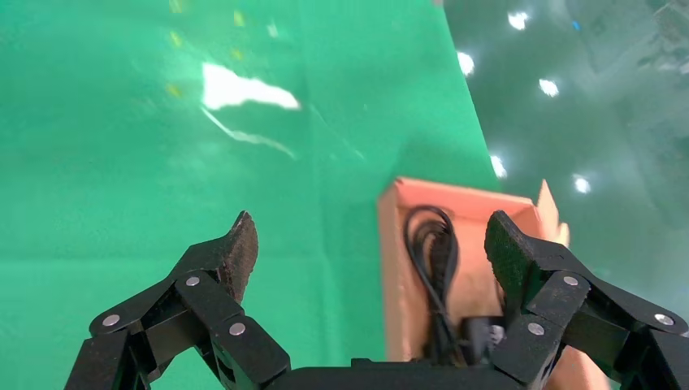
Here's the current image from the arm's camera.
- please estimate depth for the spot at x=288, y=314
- 0.309 m.
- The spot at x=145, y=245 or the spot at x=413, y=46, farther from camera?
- The spot at x=413, y=46.
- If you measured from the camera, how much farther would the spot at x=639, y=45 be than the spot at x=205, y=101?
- 1.771 m.
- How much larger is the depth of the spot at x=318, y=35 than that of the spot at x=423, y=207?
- 0.098 m.
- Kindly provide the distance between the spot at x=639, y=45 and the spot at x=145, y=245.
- 2.866 m.
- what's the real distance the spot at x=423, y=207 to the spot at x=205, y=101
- 0.260 m.
